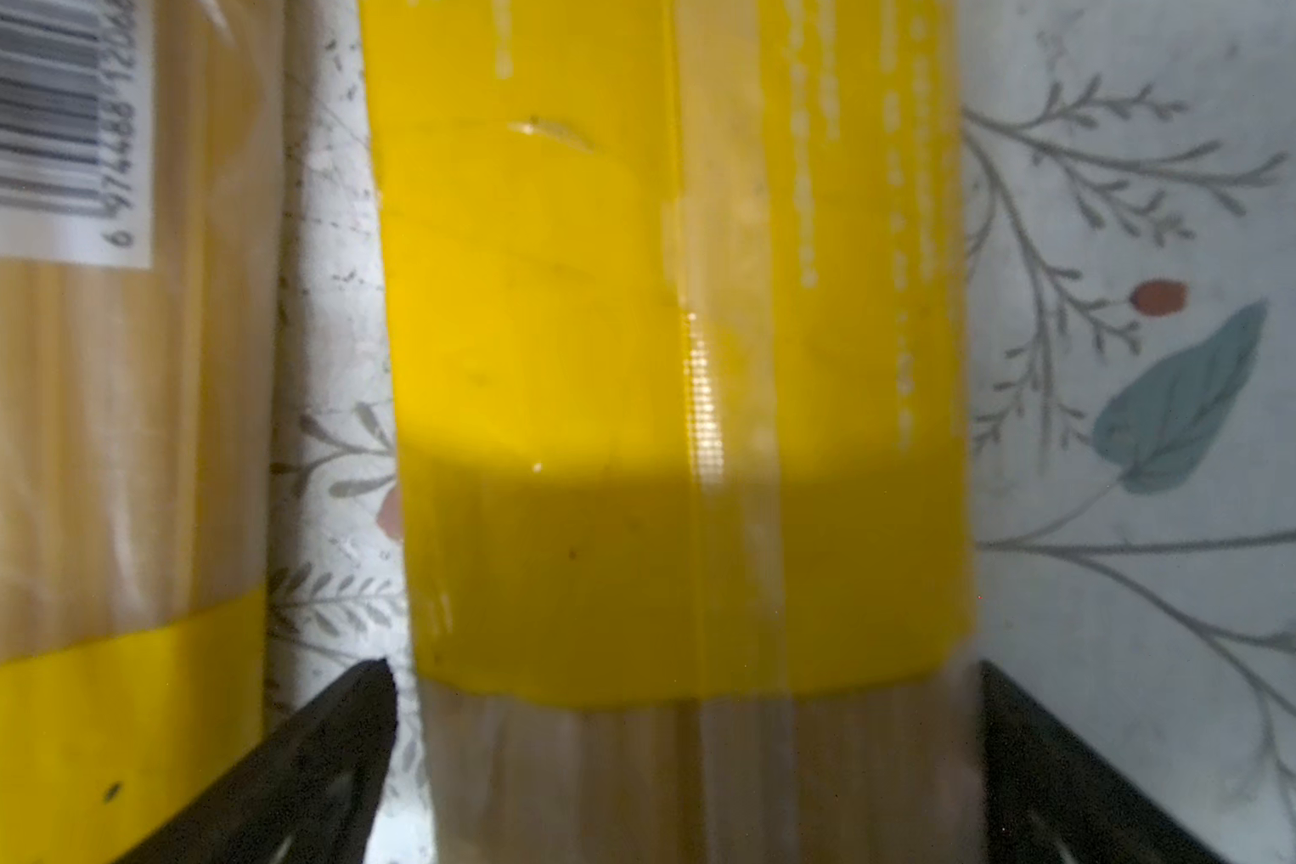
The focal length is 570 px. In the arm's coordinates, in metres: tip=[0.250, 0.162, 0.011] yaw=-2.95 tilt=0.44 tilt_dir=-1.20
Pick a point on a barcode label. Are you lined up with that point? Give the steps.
Barcode label: at (21, 1)
Going straight down, the gripper lands at: (668, 695)
Gap right in the image ≈ -0.075 m
Gap up in the image ≈ 0.094 m
Image right, in the arm's axes = (cos(yaw), sin(yaw)) = (cos(-2.95), sin(-2.95)) = (-0.982, -0.190)
Image up, in the arm's axes = (-sin(yaw), cos(yaw)) = (0.190, -0.982)
Move = gap right × image right + gap up × image up = -0.075 × (-0.982, -0.190) + 0.094 × (0.190, -0.982) = (0.092, -0.078) m
Goal = tip + move = (0.250, 0.162) + (0.092, -0.078) = (0.342, 0.084) m
Distance to move = √(0.092² + (-0.078)²) = 0.121 m
Lined up (within 0.02 m)? 0.121 ≥ 0.02, so no
